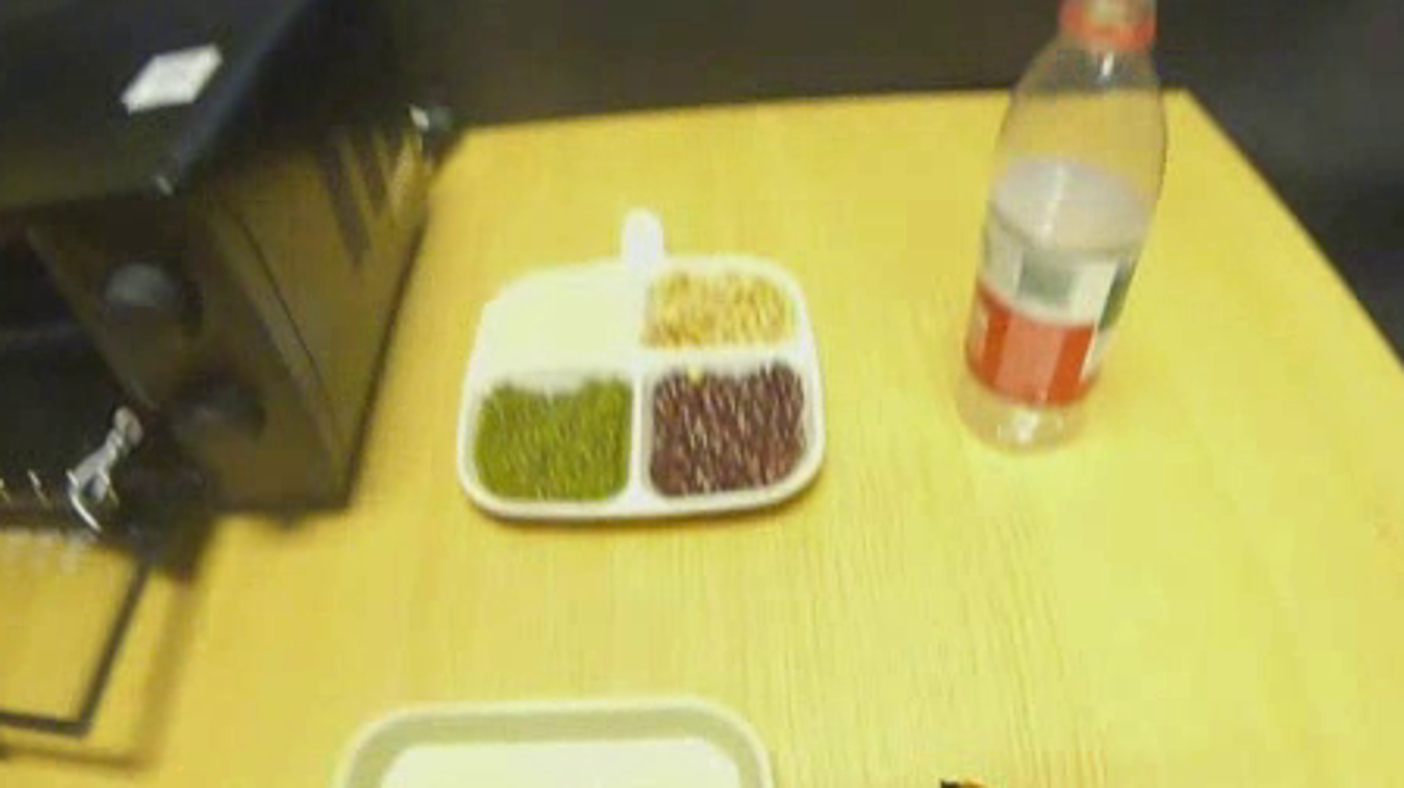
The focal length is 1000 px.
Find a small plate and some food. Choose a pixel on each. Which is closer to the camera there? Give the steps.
Small plate: at (648, 761), depth ≈ 32.4 cm
Food: at (733, 417), depth ≈ 42.1 cm
Depths: 32.4 < 42.1
Closer to the camera: small plate
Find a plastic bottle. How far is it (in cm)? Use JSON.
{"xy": [1080, 151], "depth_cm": 29.9}
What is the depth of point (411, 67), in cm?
59.1
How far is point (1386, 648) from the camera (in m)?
0.31
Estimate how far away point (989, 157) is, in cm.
56.6
